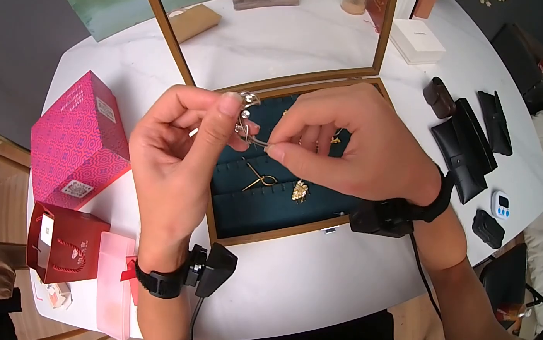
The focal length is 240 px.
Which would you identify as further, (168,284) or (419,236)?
(419,236)

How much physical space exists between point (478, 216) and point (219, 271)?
504mm

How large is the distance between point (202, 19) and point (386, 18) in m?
0.413

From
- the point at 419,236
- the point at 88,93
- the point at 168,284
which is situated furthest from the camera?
the point at 88,93

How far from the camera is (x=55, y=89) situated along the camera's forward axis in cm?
50.5

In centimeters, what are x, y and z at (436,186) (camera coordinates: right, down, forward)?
(13.5, 1.2, 16.0)

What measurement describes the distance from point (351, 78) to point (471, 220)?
382 mm

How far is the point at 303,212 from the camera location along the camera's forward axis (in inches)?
14.37

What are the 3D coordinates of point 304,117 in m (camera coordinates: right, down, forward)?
(0.022, -0.036, 0.158)

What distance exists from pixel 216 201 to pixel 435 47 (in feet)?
1.907

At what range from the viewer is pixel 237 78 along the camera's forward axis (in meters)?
0.454

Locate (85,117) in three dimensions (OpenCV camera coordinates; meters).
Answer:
(-0.332, -0.098, 0.324)

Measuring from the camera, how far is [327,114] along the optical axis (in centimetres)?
14.9

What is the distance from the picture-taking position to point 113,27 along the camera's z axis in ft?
1.699

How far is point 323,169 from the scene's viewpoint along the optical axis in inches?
6.23

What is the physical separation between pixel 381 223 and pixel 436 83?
391 millimetres

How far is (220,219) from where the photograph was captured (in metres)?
0.360

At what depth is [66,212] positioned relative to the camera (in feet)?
1.187

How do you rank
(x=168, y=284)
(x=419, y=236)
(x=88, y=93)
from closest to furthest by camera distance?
1. (x=168, y=284)
2. (x=419, y=236)
3. (x=88, y=93)

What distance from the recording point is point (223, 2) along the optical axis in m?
0.539

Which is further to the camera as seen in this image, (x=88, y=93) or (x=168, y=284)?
(x=88, y=93)

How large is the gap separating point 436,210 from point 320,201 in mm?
208
